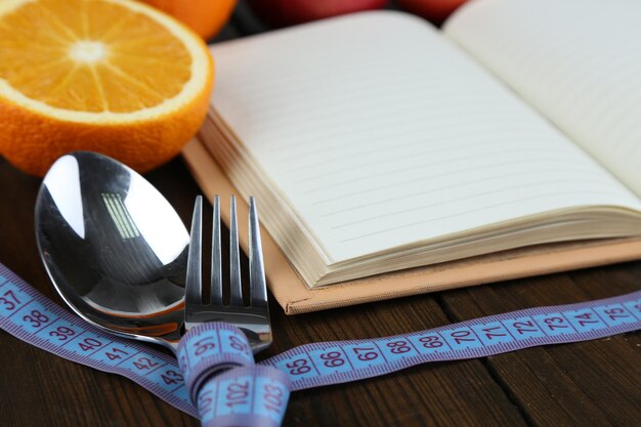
Less than 230 mm between the lens and the silver fork?
Answer: No
What's the distance from my viewpoint to the fork tine located at (x=234, y=260) (millimeters)?
Answer: Around 372 mm.
If you stretched a string from the silver fork located at (x=256, y=280) straight to the silver spoon located at (x=114, y=248), how long would it be (millimeters)?
Answer: 46 mm or so.
What's the distance to the silver spoon from the camera position (millimeters)?
Answer: That's 378 mm.
Camera-to-point at (x=63, y=71) range (millimeters)?
Answer: It's about 415 mm away.
What's the distance to the point at (x=579, y=334) from the camera position (millimeters)?
Answer: About 378 mm from the camera.
camera to the point at (x=292, y=318) distance pls
I need it in millimeters.
Answer: Its depth is about 377 mm.
